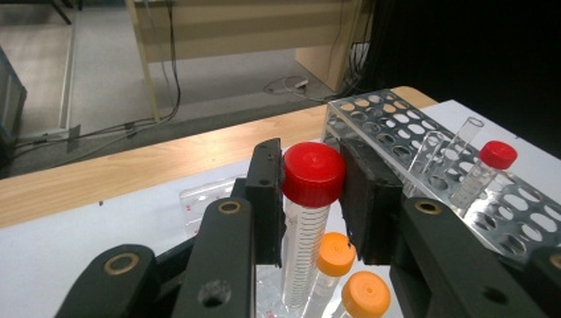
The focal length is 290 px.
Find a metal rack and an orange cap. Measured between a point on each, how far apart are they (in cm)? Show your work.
Metal rack: at (512, 216), depth ~ 23.9 cm
Orange cap: at (365, 294), depth ~ 13.1 cm
Offset in the image plane ~ 15.6 cm
Depth offset = 23.9 - 13.1 = 10.8 cm
Straight-line distance = sqrt(offset in the image plane**2 + depth offset**2) = sqrt(15.6**2 + 10.8**2) = 19.0 cm
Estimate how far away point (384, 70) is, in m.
1.428
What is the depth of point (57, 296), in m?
0.232
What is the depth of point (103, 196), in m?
0.336
